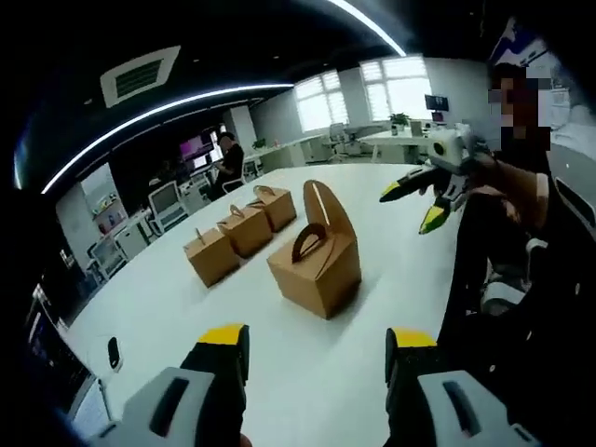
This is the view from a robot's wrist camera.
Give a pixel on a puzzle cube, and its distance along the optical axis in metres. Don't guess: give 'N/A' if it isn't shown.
N/A

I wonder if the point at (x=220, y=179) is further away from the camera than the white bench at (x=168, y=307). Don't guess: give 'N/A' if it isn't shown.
yes

